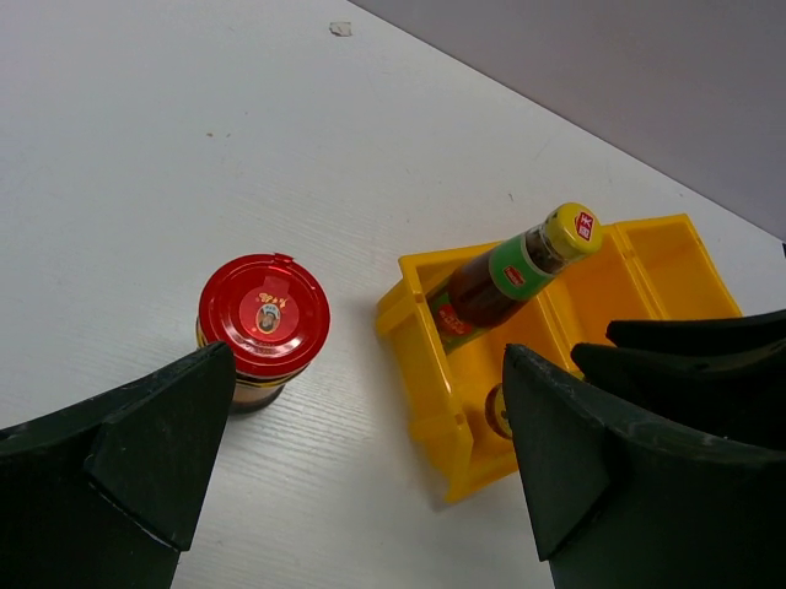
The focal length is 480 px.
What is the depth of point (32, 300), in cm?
32.5
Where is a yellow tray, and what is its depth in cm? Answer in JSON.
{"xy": [640, 266], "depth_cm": 45.4}
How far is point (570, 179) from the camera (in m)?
0.59
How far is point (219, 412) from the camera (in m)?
0.14
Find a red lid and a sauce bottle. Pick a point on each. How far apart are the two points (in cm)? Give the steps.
Red lid: at (263, 306), depth ≈ 24.3 cm
Sauce bottle: at (486, 288), depth ≈ 31.8 cm
Offset across the image ≈ 12.9 cm
Depth offset = 31.8 - 24.3 = 7.5 cm
Total distance = √(offset across the image² + depth offset²) = √(12.9² + 7.5²) = 14.9 cm
